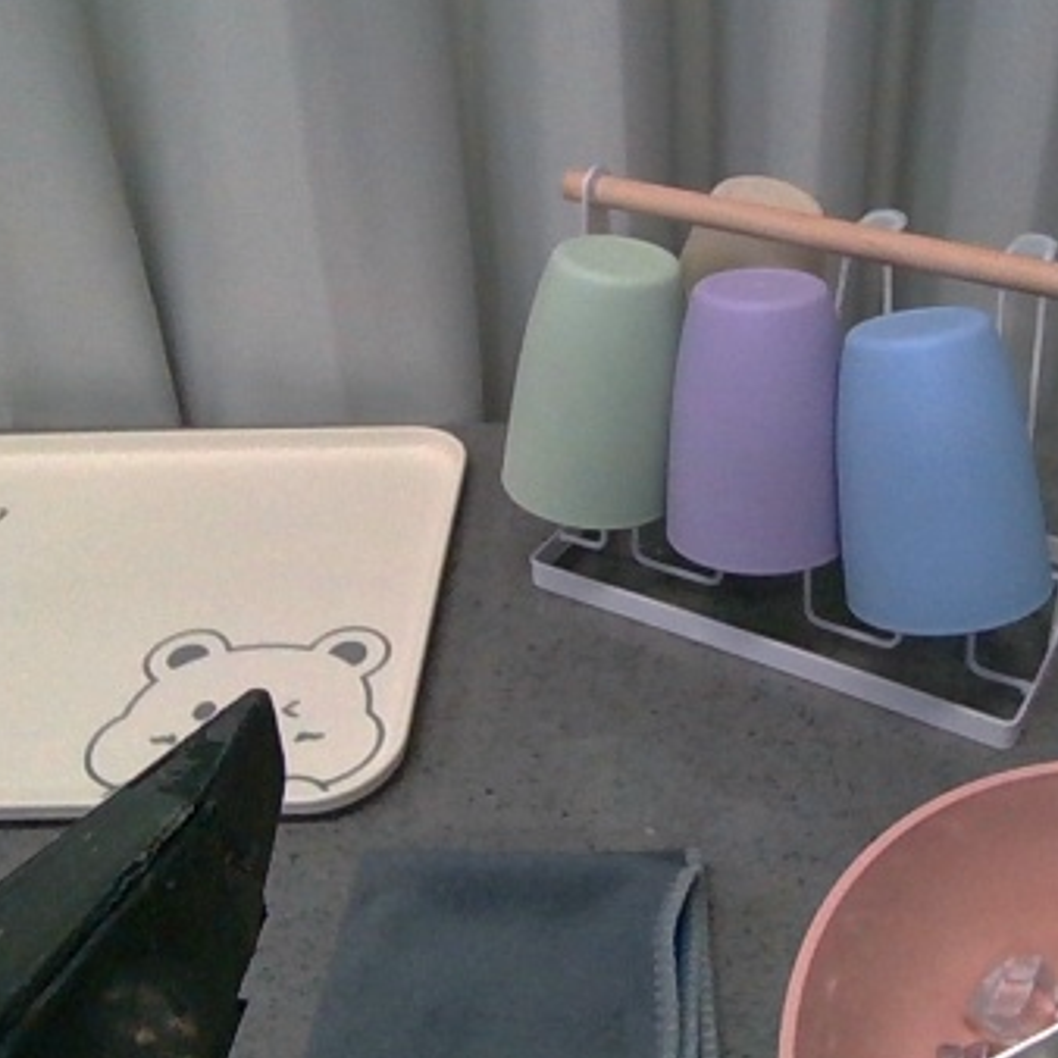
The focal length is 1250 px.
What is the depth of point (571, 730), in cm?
49.9
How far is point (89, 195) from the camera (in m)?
0.643
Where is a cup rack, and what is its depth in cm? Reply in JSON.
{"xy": [971, 687], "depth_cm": 50.4}
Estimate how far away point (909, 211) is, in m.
0.689
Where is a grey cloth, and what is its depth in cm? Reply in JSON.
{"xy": [514, 1022], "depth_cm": 37.5}
